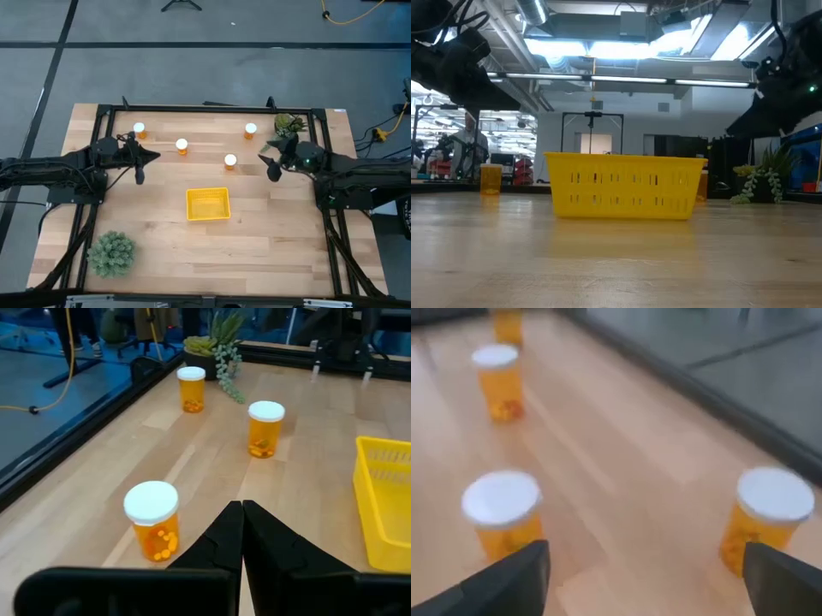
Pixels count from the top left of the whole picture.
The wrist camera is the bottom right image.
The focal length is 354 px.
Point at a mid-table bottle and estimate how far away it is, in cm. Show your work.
Location: (502, 515)
Opposite edges: (475, 525), (540, 493)
Span in the image = √((540 - 475)² + (525 - 493)²) = 72 px
Physical span ≈ 4.0 cm
Depth = focal length × physical span / span in the image = 354 × 4.0 / 72 = 19.7 cm
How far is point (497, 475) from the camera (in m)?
0.217
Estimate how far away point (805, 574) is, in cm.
8.0
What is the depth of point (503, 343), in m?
0.504
